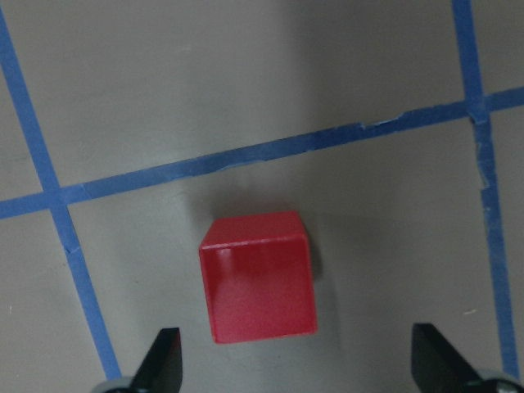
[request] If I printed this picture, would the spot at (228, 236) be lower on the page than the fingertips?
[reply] no
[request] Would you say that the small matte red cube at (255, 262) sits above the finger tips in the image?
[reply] yes
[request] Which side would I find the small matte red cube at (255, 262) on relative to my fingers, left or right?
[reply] left
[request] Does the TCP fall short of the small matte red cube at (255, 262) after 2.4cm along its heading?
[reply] no
